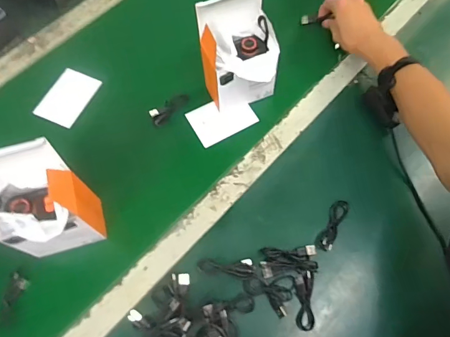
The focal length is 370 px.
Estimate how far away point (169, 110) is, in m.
0.607
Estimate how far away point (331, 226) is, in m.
0.525
